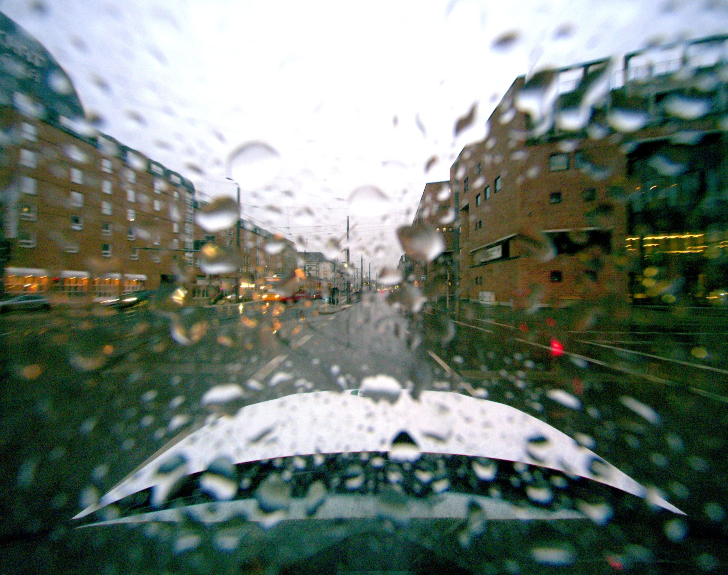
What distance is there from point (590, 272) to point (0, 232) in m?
53.6

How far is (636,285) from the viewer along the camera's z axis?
70.9 feet

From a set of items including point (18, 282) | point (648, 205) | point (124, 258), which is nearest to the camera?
point (648, 205)

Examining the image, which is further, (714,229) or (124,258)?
(124,258)

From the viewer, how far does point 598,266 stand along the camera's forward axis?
72.3ft

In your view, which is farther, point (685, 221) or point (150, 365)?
point (685, 221)

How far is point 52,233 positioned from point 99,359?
38.8 metres

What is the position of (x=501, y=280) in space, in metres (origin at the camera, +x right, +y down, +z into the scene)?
(13.22, -0.52, 27.22)

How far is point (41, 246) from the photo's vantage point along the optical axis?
2918cm

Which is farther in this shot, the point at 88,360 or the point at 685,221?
the point at 685,221

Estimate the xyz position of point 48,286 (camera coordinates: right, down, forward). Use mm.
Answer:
(-35183, 100, 29889)

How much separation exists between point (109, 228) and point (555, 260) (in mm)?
52581

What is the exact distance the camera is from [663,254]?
20.5 metres

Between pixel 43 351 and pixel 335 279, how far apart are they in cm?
1274

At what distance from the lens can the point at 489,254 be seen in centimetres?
3044

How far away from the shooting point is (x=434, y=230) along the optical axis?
50331mm

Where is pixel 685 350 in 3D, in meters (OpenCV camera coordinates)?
(22.70, 4.56, 19.56)

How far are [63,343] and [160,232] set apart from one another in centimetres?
4591

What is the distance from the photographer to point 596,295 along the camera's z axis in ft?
72.5

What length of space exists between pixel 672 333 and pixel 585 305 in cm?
550

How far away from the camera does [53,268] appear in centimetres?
3015

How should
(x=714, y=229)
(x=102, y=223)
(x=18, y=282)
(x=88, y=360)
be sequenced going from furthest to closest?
(x=102, y=223) → (x=18, y=282) → (x=714, y=229) → (x=88, y=360)

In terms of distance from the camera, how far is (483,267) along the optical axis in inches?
1247
